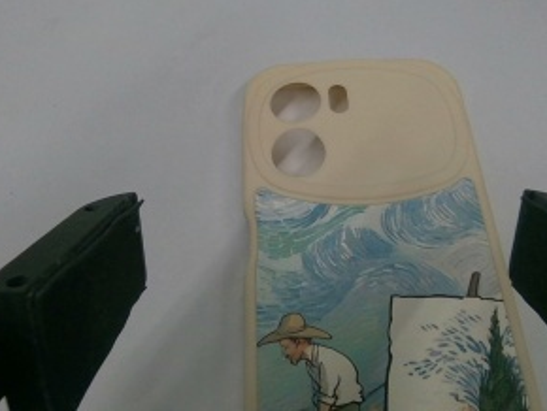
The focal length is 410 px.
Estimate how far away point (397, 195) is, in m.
0.132
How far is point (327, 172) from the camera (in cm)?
13.7
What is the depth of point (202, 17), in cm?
18.3
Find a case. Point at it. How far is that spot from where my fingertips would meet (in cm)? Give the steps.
Where the fingertips would meet: pixel (321, 207), depth: about 11.2 cm
Case: pixel (364, 213), depth: about 13.0 cm
Forward = object depth - fingertip depth = 13.0 - 11.2 = 1.8 cm
Right of the fingertips: about 1.6 cm
Down from the fingertips: about 0.3 cm
Total distance = sqrt(forward^2 + right^2 + down^2) = sqrt(1.8^2 + 1.6^2 + 0.3^2) = 2.4 cm
